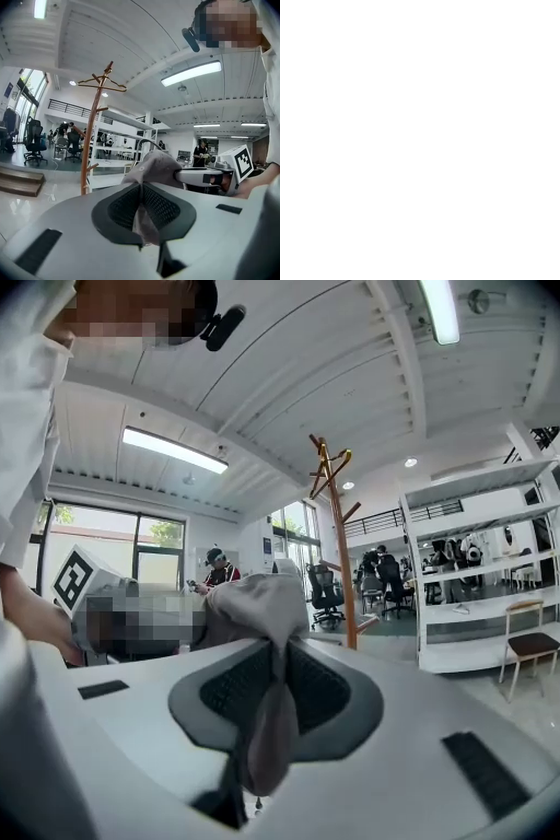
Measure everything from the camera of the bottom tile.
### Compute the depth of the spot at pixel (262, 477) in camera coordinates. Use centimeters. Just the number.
263.1

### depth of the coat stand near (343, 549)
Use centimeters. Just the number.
55.9

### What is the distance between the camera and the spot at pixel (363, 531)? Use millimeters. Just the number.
7285

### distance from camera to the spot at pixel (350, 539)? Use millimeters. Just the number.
7721

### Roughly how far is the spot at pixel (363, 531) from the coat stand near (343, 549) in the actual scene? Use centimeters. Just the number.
780.4

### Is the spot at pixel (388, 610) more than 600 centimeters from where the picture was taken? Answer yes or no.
no

